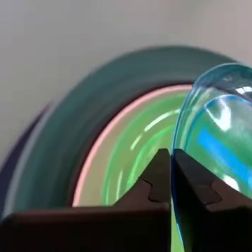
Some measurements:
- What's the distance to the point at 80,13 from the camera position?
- 19.4 centimetres
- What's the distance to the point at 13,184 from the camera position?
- 13.5 centimetres
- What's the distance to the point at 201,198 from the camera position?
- 6.1 centimetres
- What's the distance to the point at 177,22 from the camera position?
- 22.5 centimetres
